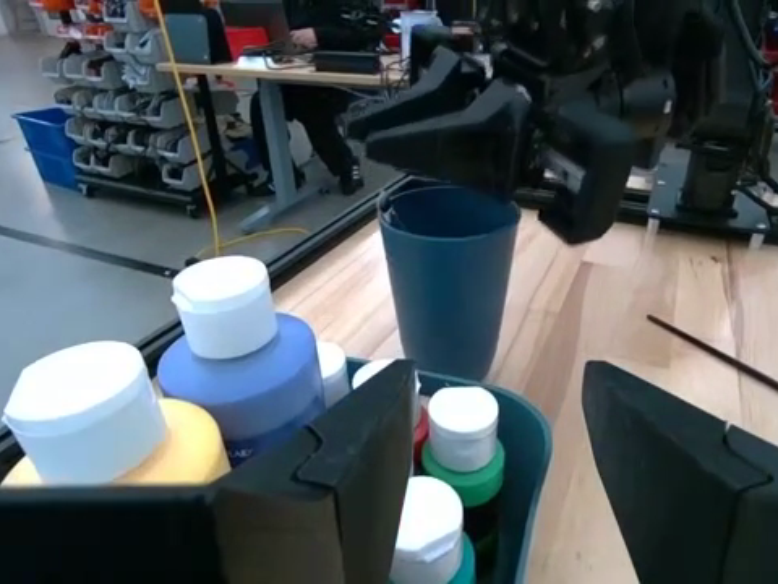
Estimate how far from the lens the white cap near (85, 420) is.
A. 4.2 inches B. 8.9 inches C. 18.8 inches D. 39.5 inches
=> A.
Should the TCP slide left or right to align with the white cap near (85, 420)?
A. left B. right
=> A.
